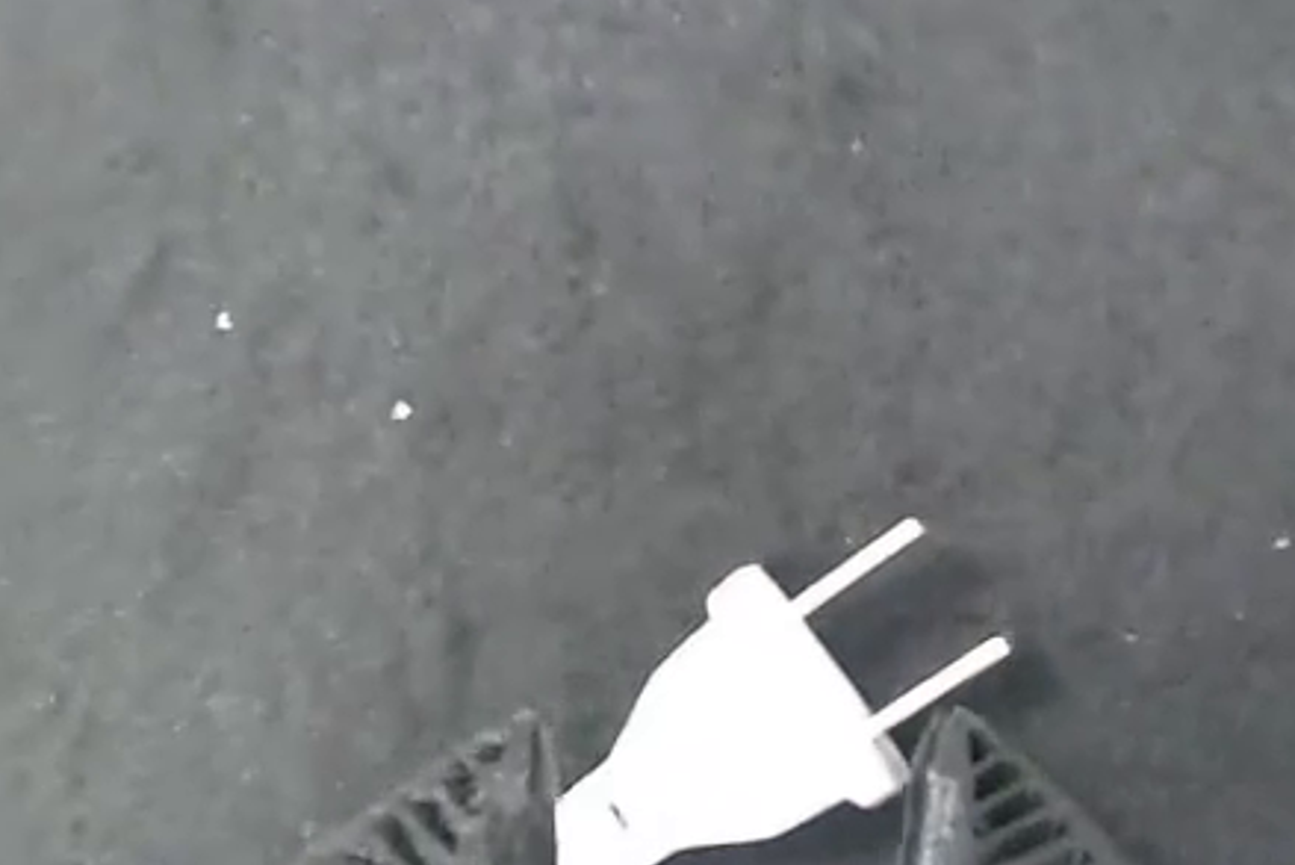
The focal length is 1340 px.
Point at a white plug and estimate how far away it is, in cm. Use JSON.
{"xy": [747, 739], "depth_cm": 12.5}
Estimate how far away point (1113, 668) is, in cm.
12.2
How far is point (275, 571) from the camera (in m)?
0.14
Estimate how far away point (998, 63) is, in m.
0.12
